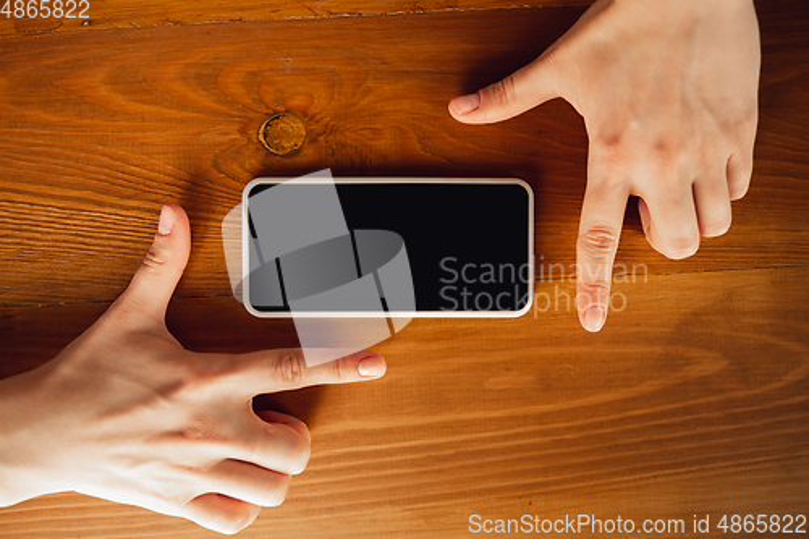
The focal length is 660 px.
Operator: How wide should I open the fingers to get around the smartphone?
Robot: I'd put it at 69 millimeters.
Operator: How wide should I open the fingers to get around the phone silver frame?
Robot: I'd put it at 69 millimeters.
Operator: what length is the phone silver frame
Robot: Somewhere around 148 millimeters.
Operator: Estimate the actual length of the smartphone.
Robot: Somewhere around 146 millimeters.
